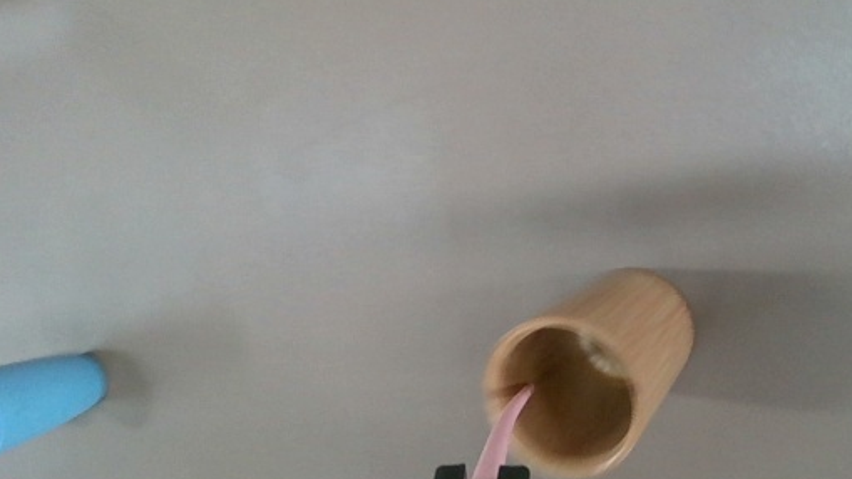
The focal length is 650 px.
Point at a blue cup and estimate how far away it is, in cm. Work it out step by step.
Pixel: (35, 401)
Edge pixels: (31, 361), (49, 431)
Span in pixels = sqrt((49 - 31)^2 + (431 - 361)^2) = 72 px
Physical span ≈ 6.8 cm
Depth = focal length * physical span / span in pixels = 650 * 6.8 / 72 = 61.4 cm
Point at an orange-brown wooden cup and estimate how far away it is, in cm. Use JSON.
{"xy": [591, 372], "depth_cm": 41.2}
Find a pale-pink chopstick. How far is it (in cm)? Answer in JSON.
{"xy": [501, 451], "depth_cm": 18.2}
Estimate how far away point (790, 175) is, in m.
0.366
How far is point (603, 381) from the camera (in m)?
0.408
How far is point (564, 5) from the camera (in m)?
0.399
